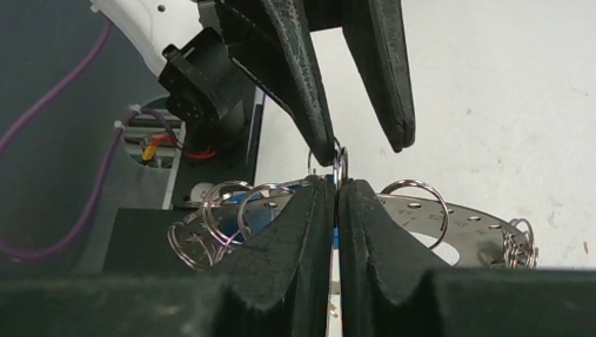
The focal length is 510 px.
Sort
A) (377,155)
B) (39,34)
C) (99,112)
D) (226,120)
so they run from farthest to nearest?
(39,34) → (99,112) → (377,155) → (226,120)

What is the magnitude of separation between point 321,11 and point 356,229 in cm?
11.6

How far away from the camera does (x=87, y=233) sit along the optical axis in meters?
0.54

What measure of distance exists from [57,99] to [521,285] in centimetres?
66.2

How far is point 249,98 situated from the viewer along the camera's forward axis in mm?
589

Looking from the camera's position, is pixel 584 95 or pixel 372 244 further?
pixel 584 95

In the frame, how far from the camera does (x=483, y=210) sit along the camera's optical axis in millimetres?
528

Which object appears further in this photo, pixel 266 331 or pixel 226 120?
pixel 226 120

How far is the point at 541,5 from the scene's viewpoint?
2.193 ft

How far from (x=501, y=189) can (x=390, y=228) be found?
481 millimetres

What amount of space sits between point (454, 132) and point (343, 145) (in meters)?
0.13

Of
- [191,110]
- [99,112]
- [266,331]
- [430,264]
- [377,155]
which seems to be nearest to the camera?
[266,331]

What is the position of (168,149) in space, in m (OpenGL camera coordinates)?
(-0.138, 0.021, -0.567)

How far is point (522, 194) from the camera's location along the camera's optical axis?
1.754 feet

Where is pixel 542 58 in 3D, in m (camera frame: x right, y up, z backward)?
(0.317, 0.142, -0.624)

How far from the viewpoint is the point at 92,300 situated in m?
0.03

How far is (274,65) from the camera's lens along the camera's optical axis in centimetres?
17.4

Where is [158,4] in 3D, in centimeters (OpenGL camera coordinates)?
(-12.3, 14.6, -45.3)

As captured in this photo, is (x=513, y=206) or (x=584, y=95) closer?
(x=513, y=206)

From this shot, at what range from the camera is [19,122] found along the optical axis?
601 millimetres

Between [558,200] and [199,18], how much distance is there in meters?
0.41

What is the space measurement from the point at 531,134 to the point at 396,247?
1.784ft

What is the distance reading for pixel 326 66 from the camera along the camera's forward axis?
629 mm
